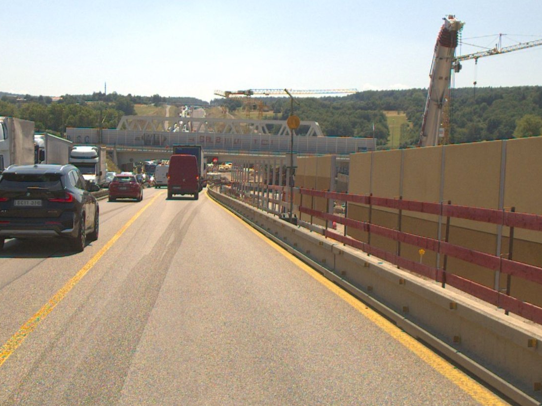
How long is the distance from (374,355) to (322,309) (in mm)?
2296

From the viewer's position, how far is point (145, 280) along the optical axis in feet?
36.7

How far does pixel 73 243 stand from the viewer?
1426 cm

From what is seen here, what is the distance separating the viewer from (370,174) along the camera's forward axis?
3769 centimetres

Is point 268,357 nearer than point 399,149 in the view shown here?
Yes

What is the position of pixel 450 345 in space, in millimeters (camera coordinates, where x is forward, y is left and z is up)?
(7105, -1543, -1172)

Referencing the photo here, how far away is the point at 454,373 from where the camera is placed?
640cm

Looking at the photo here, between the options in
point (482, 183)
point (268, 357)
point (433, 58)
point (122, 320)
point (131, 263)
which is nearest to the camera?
point (268, 357)

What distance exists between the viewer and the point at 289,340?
7.45m

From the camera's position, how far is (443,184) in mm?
27298

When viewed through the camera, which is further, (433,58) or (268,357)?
(433,58)

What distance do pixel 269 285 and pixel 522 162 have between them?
1217 centimetres

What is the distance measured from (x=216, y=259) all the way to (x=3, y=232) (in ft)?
12.4

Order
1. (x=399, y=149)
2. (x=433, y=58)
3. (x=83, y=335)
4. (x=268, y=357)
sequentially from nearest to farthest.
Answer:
(x=268, y=357) < (x=83, y=335) < (x=399, y=149) < (x=433, y=58)

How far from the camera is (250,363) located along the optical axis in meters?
6.55

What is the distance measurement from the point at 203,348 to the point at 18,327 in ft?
6.51

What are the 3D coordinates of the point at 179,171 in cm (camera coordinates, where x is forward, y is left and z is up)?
(4826, 558, 183)

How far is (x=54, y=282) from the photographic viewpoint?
35.5ft

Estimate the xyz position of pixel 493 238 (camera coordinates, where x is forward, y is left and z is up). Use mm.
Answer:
(22939, -6178, -921)

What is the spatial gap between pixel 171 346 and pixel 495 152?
1753cm

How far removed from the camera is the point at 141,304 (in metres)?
9.29

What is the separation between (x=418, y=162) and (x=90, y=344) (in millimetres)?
24385

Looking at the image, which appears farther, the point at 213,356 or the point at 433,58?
the point at 433,58
